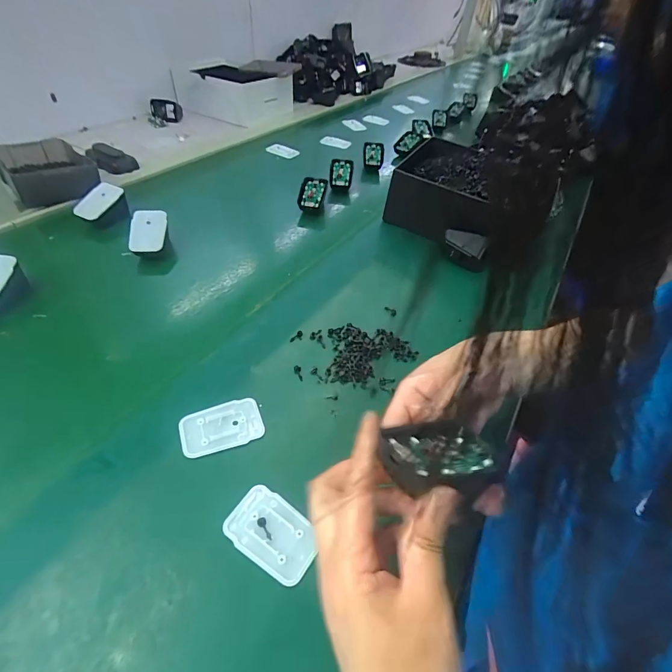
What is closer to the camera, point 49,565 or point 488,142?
point 49,565

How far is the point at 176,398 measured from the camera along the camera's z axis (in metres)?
1.173

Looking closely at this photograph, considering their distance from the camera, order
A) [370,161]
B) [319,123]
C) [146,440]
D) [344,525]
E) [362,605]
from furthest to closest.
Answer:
[146,440]
[319,123]
[370,161]
[344,525]
[362,605]

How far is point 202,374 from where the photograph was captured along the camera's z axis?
112.2cm

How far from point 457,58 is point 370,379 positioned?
1980 mm

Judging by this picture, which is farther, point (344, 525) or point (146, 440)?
point (146, 440)

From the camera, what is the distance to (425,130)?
89.7cm

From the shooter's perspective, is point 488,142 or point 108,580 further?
point 488,142

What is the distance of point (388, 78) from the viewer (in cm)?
125.2

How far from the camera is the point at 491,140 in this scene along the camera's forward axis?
31.41 inches

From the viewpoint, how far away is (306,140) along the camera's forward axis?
831mm

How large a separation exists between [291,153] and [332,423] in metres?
0.673

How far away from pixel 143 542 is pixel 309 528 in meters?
0.121

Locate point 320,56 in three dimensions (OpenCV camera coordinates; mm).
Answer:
(-48, -842, 1091)

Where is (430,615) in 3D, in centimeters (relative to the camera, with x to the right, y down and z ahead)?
(3.9, 11.6, 14.9)

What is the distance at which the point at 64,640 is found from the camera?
22.4cm

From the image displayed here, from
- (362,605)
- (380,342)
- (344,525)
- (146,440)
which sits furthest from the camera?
(146,440)

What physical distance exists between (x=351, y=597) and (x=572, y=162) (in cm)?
94.3

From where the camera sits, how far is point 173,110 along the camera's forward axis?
2.803 feet

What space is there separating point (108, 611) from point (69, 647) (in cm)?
2.4

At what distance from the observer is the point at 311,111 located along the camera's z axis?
104.1 cm

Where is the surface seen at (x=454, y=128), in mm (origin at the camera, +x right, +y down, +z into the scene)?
(333, -584, 1017)

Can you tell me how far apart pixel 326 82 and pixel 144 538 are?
1191 millimetres
